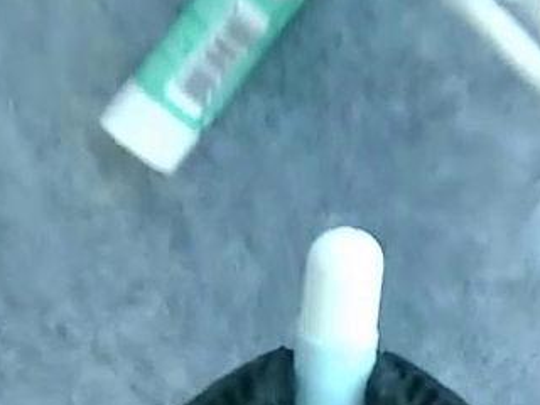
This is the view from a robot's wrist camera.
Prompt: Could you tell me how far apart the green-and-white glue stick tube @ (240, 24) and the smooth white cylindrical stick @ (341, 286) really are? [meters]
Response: 0.081 metres

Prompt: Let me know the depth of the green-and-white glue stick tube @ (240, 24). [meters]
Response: 0.175 metres

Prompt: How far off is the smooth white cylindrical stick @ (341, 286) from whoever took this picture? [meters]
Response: 0.117 metres

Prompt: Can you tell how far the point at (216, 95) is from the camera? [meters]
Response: 0.177 metres

